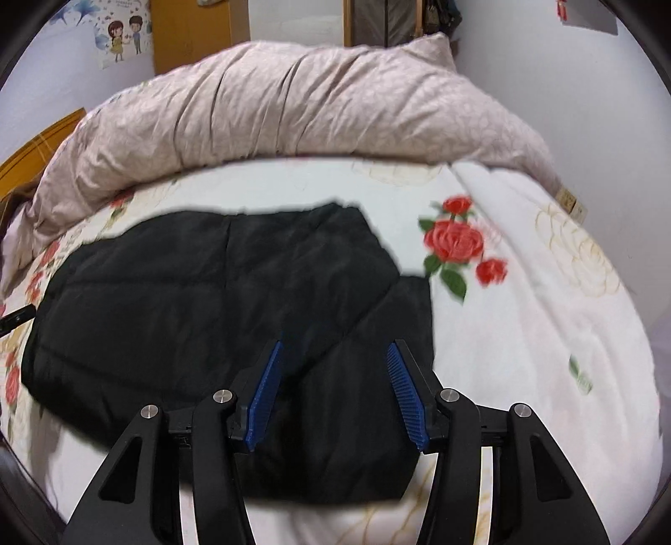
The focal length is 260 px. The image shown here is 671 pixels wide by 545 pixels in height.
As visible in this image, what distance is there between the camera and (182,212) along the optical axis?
0.24m

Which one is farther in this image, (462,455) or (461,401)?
(461,401)

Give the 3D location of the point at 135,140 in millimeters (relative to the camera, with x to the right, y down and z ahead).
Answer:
(-493, -356, 423)

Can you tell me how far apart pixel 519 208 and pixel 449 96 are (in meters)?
0.26

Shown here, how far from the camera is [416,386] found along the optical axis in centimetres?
8.1

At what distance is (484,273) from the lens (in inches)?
10.99

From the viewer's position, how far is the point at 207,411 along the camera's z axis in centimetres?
6.6

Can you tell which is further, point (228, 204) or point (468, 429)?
point (228, 204)

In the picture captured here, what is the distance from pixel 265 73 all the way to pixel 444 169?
442mm

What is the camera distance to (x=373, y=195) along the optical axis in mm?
409

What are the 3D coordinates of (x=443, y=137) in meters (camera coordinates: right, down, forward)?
(0.201, -0.270, 0.392)

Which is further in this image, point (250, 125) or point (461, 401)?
point (250, 125)

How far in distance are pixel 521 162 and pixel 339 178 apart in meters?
0.37

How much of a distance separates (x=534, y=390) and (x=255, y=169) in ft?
2.00

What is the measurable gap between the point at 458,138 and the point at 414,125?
8.6 centimetres

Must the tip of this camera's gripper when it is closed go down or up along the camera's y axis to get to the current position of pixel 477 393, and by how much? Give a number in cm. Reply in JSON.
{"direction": "down", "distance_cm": 6.3}

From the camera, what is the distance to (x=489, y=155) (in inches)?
14.78

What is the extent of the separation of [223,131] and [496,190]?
22.65 inches

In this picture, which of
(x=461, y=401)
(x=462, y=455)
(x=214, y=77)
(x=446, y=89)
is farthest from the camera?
(x=214, y=77)

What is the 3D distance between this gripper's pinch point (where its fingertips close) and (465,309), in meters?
0.19

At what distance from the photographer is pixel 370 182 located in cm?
43.7

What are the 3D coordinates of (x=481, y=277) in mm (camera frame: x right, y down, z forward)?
(178, -8, 276)

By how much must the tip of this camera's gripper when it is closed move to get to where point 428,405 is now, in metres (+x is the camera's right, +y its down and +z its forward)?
(0.028, 0.002, -0.058)

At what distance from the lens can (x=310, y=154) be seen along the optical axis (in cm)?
53.3

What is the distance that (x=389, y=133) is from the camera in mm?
428

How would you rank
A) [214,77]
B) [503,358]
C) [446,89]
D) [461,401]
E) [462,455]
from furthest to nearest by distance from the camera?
[214,77] > [446,89] > [503,358] > [461,401] > [462,455]

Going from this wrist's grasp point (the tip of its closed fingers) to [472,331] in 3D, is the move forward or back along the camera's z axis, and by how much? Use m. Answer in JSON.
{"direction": "forward", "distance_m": 0.108}
